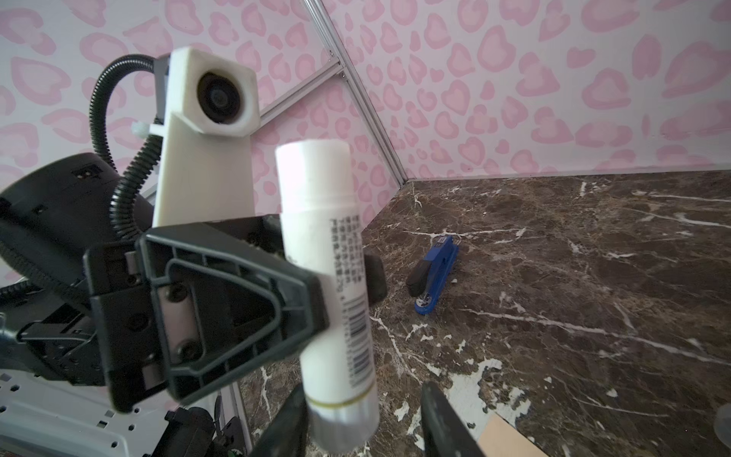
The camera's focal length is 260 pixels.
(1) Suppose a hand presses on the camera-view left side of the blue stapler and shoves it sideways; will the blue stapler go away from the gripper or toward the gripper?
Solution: away from the gripper
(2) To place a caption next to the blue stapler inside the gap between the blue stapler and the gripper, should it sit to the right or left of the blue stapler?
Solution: left
